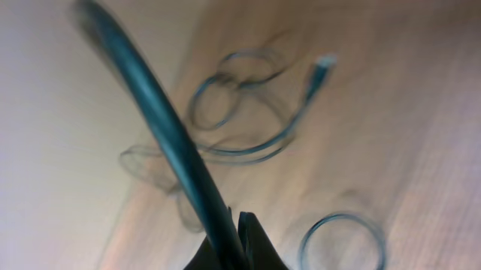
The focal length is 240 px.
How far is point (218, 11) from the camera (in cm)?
57.5
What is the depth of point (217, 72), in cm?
53.3
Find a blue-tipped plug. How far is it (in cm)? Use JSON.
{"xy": [326, 62], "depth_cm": 39.8}
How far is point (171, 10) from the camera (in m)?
0.510
